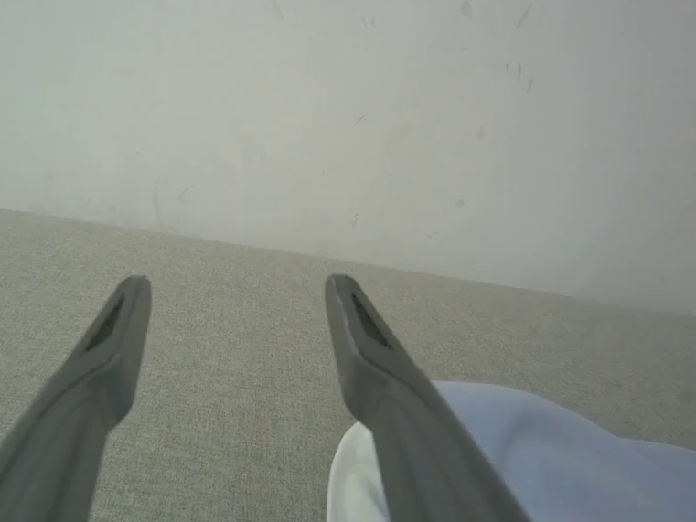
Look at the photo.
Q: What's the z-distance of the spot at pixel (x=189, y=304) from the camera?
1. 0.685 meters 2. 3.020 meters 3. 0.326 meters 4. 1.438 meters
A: 3. 0.326 meters
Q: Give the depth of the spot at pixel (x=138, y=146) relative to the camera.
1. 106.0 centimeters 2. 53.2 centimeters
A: 2. 53.2 centimeters
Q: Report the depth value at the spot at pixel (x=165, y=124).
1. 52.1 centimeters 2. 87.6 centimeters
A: 1. 52.1 centimeters
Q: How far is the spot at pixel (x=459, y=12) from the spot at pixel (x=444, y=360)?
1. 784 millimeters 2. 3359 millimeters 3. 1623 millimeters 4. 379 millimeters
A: 4. 379 millimeters
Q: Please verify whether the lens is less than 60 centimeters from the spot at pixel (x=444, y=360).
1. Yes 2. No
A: 1. Yes
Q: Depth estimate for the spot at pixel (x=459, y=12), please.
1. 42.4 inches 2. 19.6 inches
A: 2. 19.6 inches
